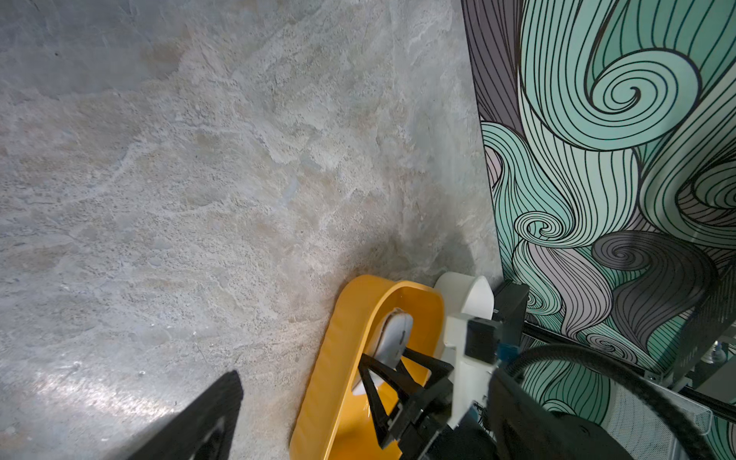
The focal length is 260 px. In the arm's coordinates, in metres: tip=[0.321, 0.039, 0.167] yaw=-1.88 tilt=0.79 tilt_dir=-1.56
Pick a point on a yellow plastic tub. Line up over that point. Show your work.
Yellow plastic tub: at (333, 430)
Spot straight below the gripper: (226, 266)
Offset right in the picture ~ 0.058 m
Offset up in the picture ~ -0.154 m
Picture right, in the arm's axes = (cos(yaw), sin(yaw)) = (cos(-1.88), sin(-1.88)) = (-0.304, -0.953)
Picture up, in the arm's axes = (-sin(yaw), cos(yaw)) = (0.953, -0.304)
Move = offset right * picture right + offset up * picture up = 0.058 * (-0.304, -0.953) + (-0.154) * (0.953, -0.304) = (-0.164, -0.008) m
New position = tip + move = (0.321, 0.039) + (-0.164, -0.008) = (0.157, 0.031) m
Distance to move = sqrt((-0.164)**2 + (-0.008)**2) = 0.164 m
Lined up before moving (within 0.02 m)? 0.164 >= 0.02, so no
